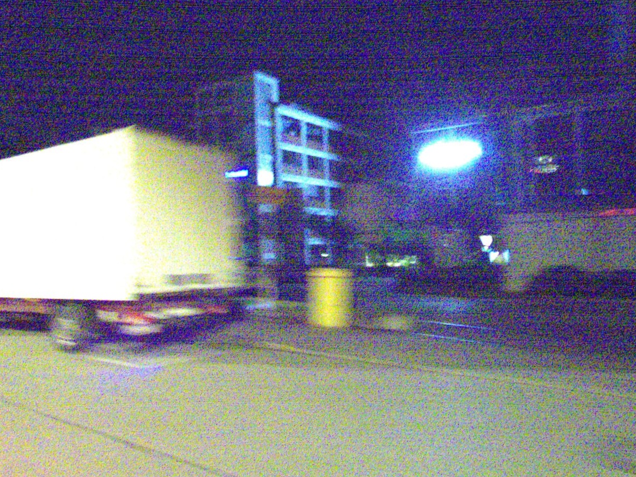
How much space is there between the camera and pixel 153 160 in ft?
24.4

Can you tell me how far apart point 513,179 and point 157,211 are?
55944 mm

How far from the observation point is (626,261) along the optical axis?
18.3 metres

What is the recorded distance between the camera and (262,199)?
10326 mm

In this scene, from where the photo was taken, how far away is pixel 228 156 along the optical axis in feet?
28.8

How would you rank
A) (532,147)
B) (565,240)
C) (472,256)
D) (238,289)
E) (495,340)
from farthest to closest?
(532,147) → (472,256) → (565,240) → (495,340) → (238,289)

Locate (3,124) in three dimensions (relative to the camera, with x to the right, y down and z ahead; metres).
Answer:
(-13.06, -4.60, 22.16)

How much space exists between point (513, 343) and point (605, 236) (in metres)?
11.0

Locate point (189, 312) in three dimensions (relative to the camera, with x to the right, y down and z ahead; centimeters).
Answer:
(-202, 112, 843)

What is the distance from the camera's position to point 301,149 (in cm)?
6138

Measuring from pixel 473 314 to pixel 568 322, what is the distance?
2.62 meters

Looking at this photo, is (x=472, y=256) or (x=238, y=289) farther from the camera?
(x=472, y=256)

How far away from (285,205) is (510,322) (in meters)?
5.97

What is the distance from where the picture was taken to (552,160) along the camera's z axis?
5785 cm

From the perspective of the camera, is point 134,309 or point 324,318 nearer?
point 134,309

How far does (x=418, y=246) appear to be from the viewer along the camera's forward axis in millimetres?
57520

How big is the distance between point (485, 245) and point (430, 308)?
1658 centimetres

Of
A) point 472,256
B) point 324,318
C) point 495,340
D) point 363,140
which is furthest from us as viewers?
point 363,140

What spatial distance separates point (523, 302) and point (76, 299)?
13919 millimetres

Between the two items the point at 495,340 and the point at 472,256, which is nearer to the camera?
the point at 495,340

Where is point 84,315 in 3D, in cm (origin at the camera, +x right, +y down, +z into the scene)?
(-340, 109, 778)

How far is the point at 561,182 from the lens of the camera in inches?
2211

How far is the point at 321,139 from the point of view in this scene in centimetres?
6560
